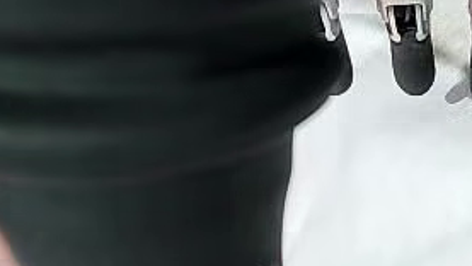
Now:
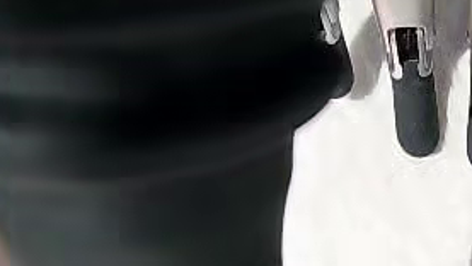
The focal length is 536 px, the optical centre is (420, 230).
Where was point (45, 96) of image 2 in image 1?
on the gripper
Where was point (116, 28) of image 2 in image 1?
on the gripper
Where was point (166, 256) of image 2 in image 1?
on the gripper
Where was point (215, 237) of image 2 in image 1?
on the gripper
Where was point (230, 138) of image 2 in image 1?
on the gripper
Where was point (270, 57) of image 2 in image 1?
on the gripper
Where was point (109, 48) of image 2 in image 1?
on the gripper
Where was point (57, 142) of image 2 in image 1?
on the gripper
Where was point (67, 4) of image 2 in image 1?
on the gripper
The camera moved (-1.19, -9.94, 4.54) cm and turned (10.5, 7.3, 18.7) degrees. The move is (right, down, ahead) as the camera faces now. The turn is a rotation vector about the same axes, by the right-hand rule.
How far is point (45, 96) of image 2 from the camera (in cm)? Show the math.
In image 1: it moves with the camera, so can't triangulate
Depth ≈ 4.6 cm
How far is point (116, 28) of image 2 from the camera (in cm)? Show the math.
In image 1: it moves with the camera, so can't triangulate
Depth ≈ 4.4 cm
